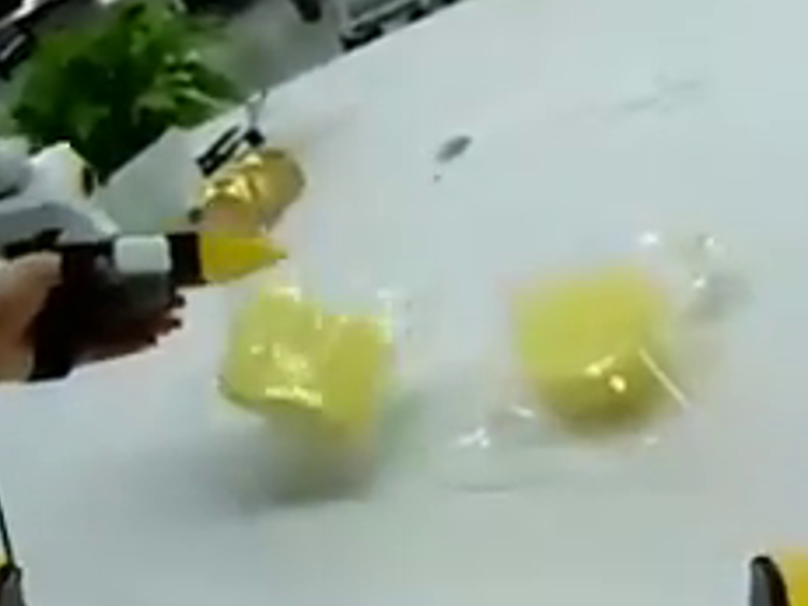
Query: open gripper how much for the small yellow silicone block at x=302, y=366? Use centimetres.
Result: 10.2 centimetres
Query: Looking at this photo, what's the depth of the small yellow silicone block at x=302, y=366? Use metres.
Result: 0.437 metres
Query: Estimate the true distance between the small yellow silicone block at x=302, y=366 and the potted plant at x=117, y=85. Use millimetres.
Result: 594 millimetres
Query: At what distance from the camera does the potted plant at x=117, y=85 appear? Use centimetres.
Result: 87.8 centimetres
